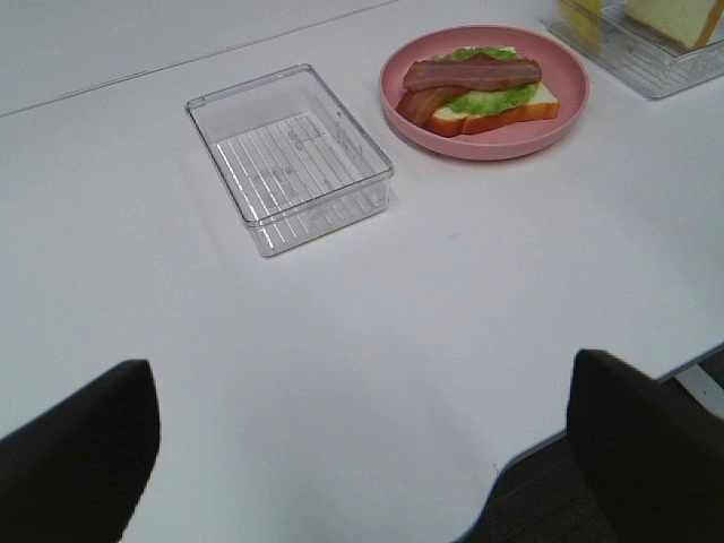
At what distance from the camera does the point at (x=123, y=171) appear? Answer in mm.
553 millimeters
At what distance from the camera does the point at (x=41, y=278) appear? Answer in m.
0.469 meters
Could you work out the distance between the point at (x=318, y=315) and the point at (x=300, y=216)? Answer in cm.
8.5 centimeters
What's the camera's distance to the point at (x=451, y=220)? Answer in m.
0.488 meters
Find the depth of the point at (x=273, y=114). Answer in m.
0.588 meters
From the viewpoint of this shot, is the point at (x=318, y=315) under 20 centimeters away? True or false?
false
